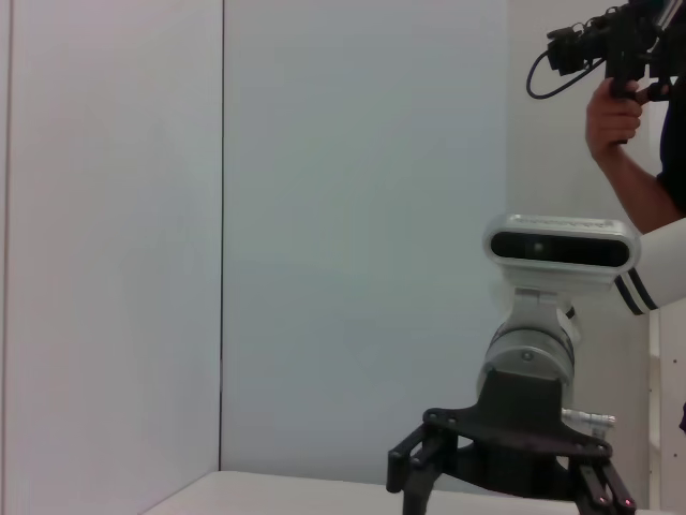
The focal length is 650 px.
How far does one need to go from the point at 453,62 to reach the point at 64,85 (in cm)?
47.8

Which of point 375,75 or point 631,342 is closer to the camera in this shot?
point 375,75

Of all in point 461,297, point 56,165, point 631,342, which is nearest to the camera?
point 56,165

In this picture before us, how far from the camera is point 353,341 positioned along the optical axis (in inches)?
33.30

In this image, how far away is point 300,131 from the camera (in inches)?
34.20

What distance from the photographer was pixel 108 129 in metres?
0.655

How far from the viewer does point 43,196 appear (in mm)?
569

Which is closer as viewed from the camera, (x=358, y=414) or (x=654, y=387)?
(x=358, y=414)

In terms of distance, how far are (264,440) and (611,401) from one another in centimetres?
92.6

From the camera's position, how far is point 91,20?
631mm

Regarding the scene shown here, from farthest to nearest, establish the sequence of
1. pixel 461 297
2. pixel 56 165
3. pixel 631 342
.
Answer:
pixel 631 342
pixel 461 297
pixel 56 165

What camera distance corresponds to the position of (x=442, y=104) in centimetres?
84.4

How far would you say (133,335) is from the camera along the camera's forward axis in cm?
68.6

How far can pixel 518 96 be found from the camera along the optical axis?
1.102 metres

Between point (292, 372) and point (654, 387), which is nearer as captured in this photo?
point (292, 372)

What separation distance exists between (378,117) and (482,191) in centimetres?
16.6

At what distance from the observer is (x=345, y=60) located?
34.02 inches

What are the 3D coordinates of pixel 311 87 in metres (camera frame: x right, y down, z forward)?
(-0.032, -0.230, 0.869)

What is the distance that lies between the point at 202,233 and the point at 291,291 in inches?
5.40

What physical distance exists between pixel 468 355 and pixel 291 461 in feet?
0.878

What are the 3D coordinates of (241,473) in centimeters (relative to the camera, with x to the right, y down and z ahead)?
(-12.1, 27.4, 84.3)

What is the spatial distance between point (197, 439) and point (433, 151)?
0.469 metres

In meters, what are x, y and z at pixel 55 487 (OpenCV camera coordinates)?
(-0.247, 0.201, 0.581)
